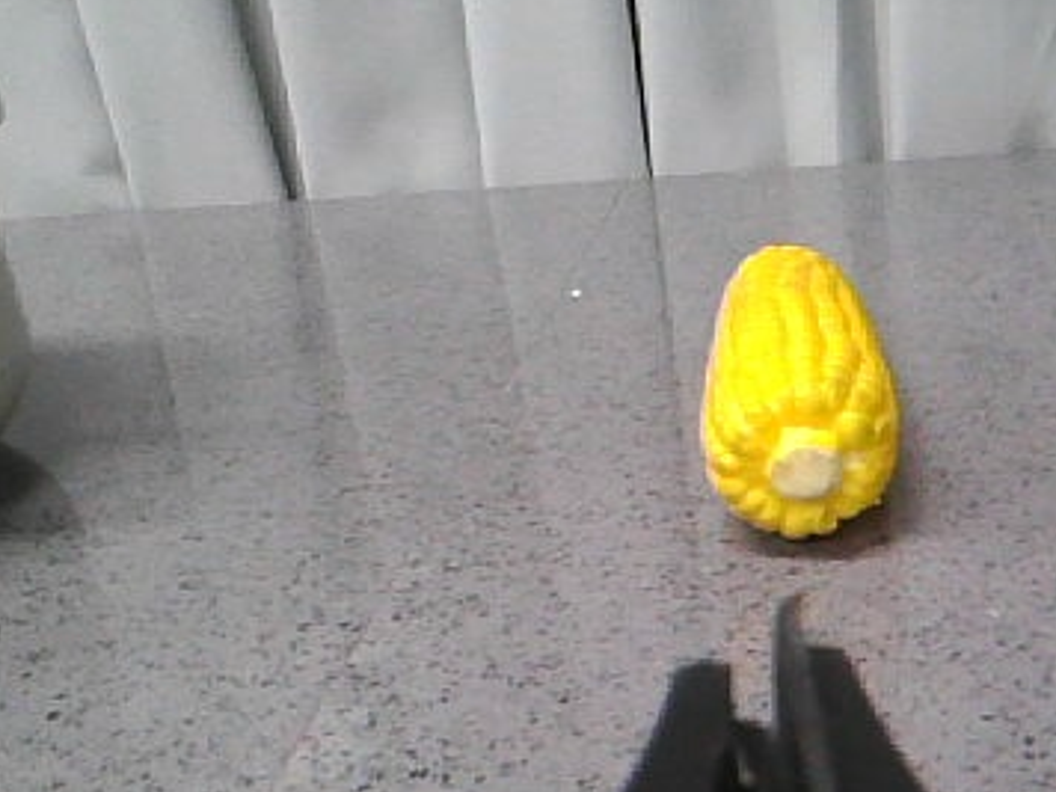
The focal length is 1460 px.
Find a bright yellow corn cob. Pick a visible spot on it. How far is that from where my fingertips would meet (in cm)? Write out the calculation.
Where the fingertips would meet: at (775, 769), depth: about 11.7 cm
Bright yellow corn cob: at (796, 404), depth: about 35.8 cm
Forward = object depth - fingertip depth = 35.8 - 11.7 = 24.1 cm
Right of the fingertips: about 1.1 cm
Down from the fingertips: about -2.3 cm
Distance = sqrt(forward^2 + right^2 + down^2) = sqrt(24.1^2 + 1.1^2 + (-2.3)^2) = 24.2 cm
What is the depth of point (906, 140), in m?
0.770
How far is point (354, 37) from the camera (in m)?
0.767
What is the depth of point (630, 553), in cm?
37.9
